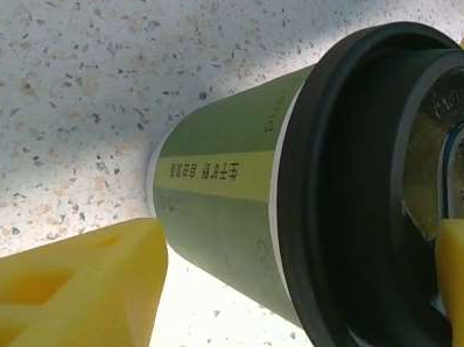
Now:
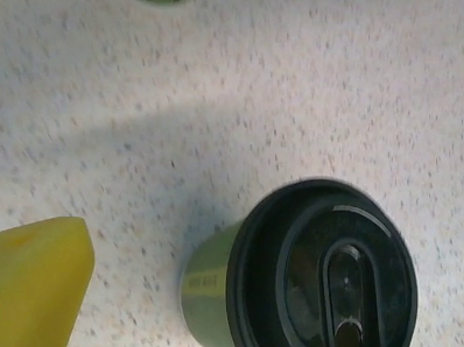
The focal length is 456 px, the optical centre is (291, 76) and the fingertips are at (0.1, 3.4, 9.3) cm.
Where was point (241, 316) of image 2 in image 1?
[313, 240]
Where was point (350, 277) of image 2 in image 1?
out of view
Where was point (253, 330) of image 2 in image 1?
[325, 264]
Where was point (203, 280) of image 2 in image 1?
[203, 168]
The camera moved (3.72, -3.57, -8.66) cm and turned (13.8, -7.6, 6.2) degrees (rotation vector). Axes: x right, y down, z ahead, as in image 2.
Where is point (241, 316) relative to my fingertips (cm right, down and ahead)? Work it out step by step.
Match in image 1: (313, 240)
Lens distortion: small
With the camera's turn undone = (313, 240) rotated by (-13.8, 7.6, -6.2) degrees = (408, 376)
Disparity in x = 408 - 241 = 167 px
Pixels from centre = 408 - 291 = 117 px
Depth = (focal length * move right - pixels from centre * move ahead) / disparity = (456 * 3.72 - 117 * (-8.66)) / 167 = (1696.32 - (-1013.22)) / 167 = 2709.54 / 167 = 16.2 cm
Right of the camera = (x - centre x) * depth / focal length = (241 - 291) * 16.2 / 456 = -1.8 cm
Down from the camera = (y - centre y) * depth / focal length = (316 - 76) * 16.2 / 456 = 8.5 cm
From the fingertips = (right, down, depth) - fingertips = (-1.8, 8.5, 16.2) - (0.1, 3.4, 9.3) = (-1.9, 5.1, 6.9) cm
Is that point where the fingertips would close? no
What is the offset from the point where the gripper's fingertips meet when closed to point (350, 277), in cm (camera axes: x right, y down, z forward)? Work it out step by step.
Match in image 1: out of view, so can't triangulate
Depth: about 18.1 cm
Right of the camera = (x - centre x) * depth / focal length = (350 - 291) * 18.1 / 456 = 2.3 cm
Down from the camera = (y - centre y) * depth / focal length = (277 - 76) * 18.1 / 456 = 8.0 cm
From the fingertips = (right, down, depth) - fingertips = (2.3, 8.0, 18.1) - (0.1, 3.4, 9.3) = (2.2, 4.6, 8.8) cm
Is that point where the fingertips would close? no
